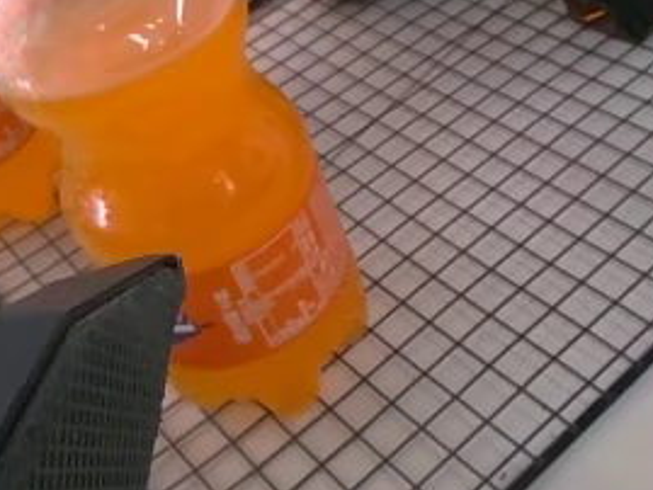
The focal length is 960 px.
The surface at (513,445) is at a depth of 0.24 m.
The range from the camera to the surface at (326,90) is 0.37 m.
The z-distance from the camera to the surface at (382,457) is 0.25 m.
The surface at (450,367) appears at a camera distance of 0.26 m.
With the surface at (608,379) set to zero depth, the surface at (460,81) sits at 0.11 m.
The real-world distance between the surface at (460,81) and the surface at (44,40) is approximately 0.19 m.
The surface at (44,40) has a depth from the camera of 0.19 m.
